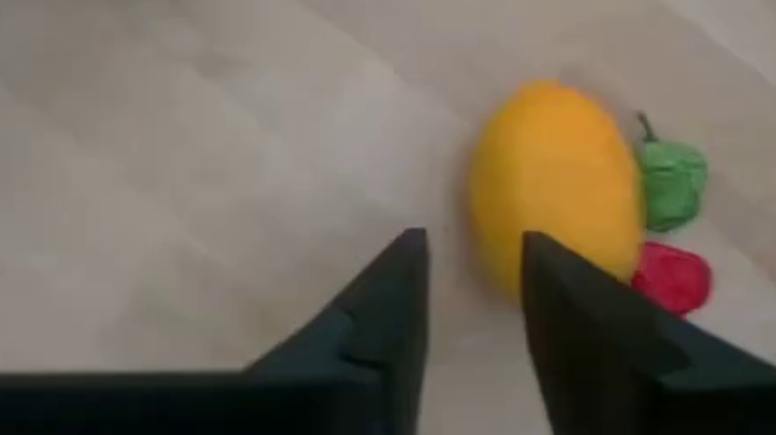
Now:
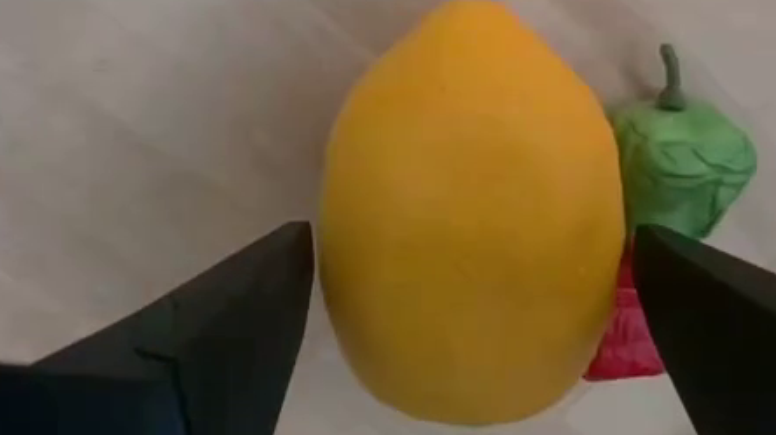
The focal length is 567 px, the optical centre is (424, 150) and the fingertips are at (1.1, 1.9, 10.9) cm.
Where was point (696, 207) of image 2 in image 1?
[678, 188]
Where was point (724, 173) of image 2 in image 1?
[689, 168]
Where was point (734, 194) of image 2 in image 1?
[699, 181]
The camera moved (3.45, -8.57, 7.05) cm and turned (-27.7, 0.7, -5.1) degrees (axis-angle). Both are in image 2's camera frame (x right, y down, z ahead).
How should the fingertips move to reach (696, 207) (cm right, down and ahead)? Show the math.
Match in image 1: (678, 188)
Lens distortion: small
Without the rotation = (678, 188) rotated by (27.7, -0.7, 5.1) degrees = (698, -74)
Shift in y = -74 - 207 = -281 px
Pixels from centre = -74 - 150 = -224 px
Depth = (focal length × move down - pixels from centre × move ahead) / shift = (567 × (-8.57) - (-224) × 7.05) / (-281) = (-4859.19 - (-1579.2)) / (-281) = -3279.99 / (-281) = 11.7 cm
Right of the camera = (x - centre x) × depth / focal length = (696 - 424) × 11.7 / 567 = 5.6 cm
Down from the camera = (y - centre y) × depth / focal length = (207 - 150) × 11.7 / 567 = 1.2 cm
Offset = (right, down, depth) - fingertips = (5.6, 1.2, 11.7) - (1.1, 1.9, 10.9) = (4.5, -0.7, 0.8) cm
Between the fingers? maybe
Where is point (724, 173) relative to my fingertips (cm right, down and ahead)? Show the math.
Match in image 1: (689, 168)
Lens distortion: small
Without the rotation = (689, 168) rotated by (27.7, -0.7, 5.1) degrees = (716, -97)
Shift in y = -97 - 173 = -270 px
Pixels from centre = -97 - 150 = -247 px
Depth = (focal length × move down - pixels from centre × move ahead) / shift = (567 × (-8.57) - (-247) × 7.05) / (-270) = (-4859.19 - (-1741.35)) / (-270) = -3117.84 / (-270) = 11.5 cm
Right of the camera = (x - centre x) × depth / focal length = (724 - 424) × 11.5 / 567 = 6.1 cm
Down from the camera = (y - centre y) × depth / focal length = (173 - 150) × 11.5 / 567 = 0.5 cm
Offset = (right, down, depth) - fingertips = (6.1, 0.5, 11.5) - (1.1, 1.9, 10.9) = (5.0, -1.4, 0.6) cm
Between the fingers? no
